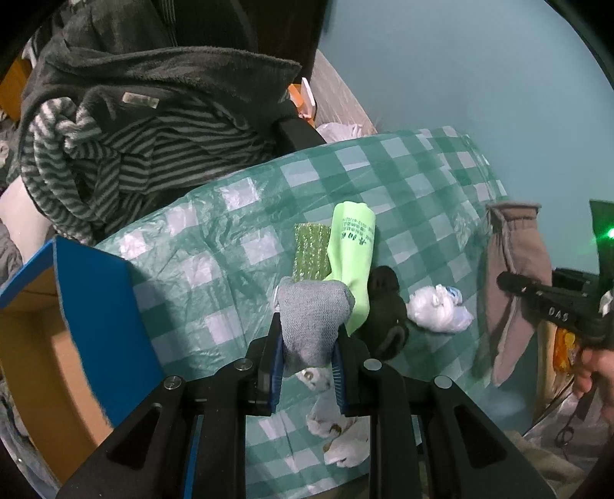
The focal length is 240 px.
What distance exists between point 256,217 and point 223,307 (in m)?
0.10

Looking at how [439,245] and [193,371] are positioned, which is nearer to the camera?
[193,371]

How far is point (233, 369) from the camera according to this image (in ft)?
0.25

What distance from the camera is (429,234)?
0.839ft

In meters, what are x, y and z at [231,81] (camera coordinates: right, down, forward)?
(-0.103, -0.246, 0.248)

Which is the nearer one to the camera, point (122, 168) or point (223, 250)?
point (223, 250)

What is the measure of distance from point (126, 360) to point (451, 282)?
1.155 feet

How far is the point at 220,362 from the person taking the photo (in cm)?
20.2

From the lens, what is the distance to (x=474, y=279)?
0.25 meters

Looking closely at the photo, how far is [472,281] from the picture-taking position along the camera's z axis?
0.830 ft

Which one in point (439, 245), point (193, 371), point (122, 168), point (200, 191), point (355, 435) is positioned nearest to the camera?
point (355, 435)

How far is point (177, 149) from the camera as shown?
34.6 cm

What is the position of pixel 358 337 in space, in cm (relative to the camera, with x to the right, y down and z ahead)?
(4.8, 7.2, 20.5)

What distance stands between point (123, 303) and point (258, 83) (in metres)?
0.33

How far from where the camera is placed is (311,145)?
1.073ft

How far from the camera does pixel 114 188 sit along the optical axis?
30.6cm

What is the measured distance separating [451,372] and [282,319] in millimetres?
259

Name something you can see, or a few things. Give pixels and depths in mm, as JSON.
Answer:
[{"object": "plastic checked cloth", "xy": [215, 246], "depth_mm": 222}, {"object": "striped clothes", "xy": [115, 161], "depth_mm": 291}, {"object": "green sock", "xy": [351, 250], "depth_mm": 200}]
